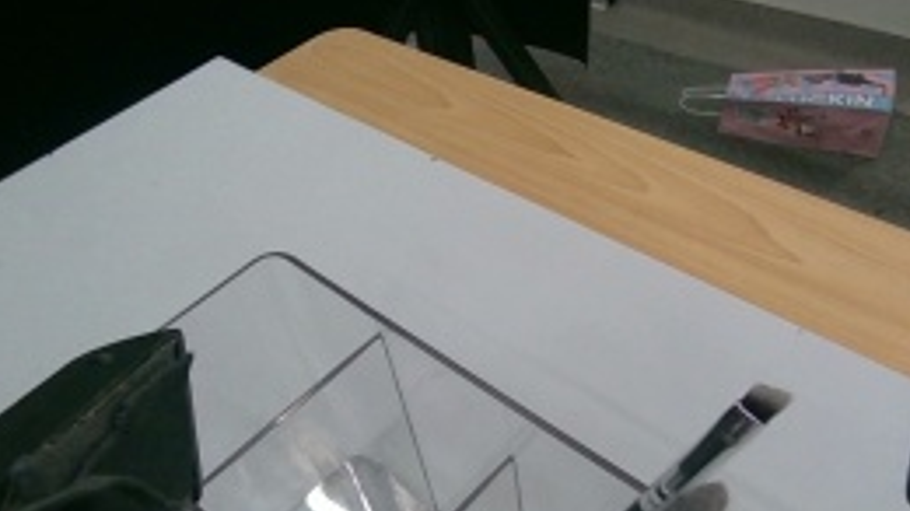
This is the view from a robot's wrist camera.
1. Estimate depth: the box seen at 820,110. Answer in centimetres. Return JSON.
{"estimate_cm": 130.6}
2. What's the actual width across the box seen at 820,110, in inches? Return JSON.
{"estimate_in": 5.2}
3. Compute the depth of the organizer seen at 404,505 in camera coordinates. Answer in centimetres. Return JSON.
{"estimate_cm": 23.4}
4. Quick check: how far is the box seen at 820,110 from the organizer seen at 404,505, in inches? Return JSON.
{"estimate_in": 51.5}
